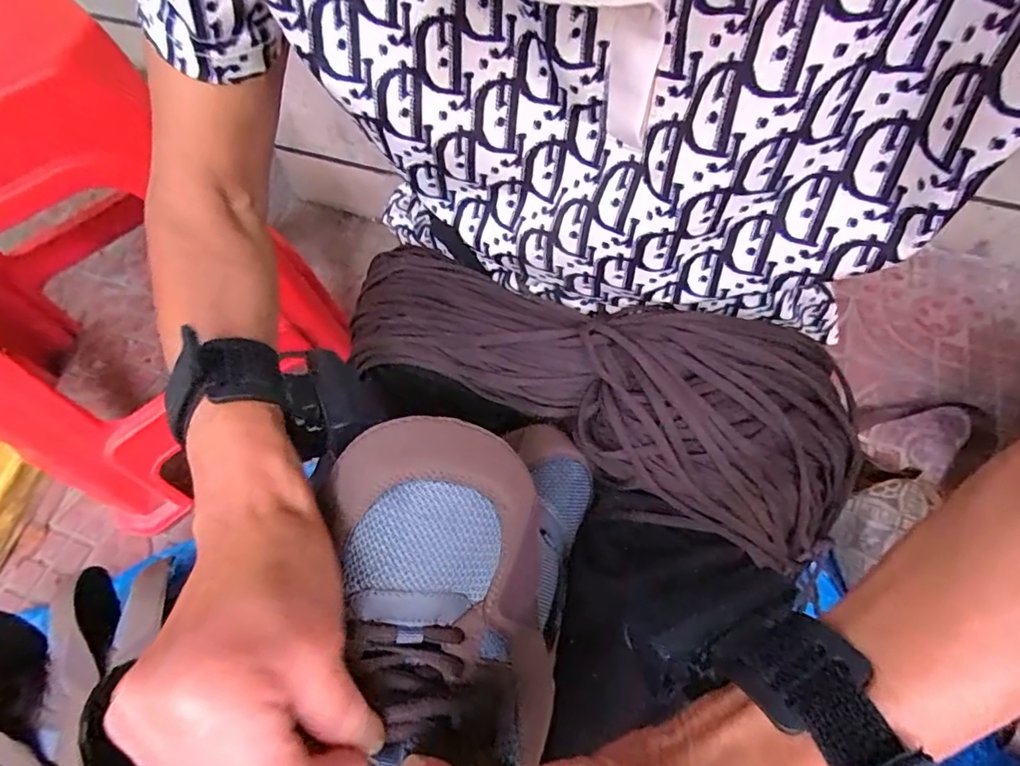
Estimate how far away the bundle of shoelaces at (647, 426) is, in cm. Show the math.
Edges: (362, 292), (856, 478)
Physical span ≈ 35.3 cm
Span in pixels = sqrt((856 - 362)^2 + (478 - 292)^2) = 528 px
Focal length ≈ 520 px
Distance from the camera = focal length * physical span / span in pixels = 520 * 35.3 / 528 = 34.8 cm
